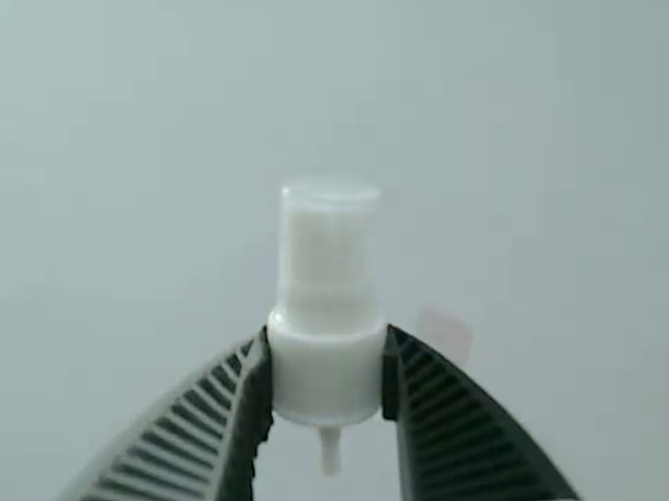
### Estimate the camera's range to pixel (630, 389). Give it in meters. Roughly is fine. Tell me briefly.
I'd estimate 0.55m.

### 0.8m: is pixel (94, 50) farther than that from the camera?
no

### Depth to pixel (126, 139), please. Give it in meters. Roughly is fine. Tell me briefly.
Roughly 0.52m.

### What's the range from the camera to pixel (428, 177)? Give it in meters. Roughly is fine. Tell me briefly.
0.53m.

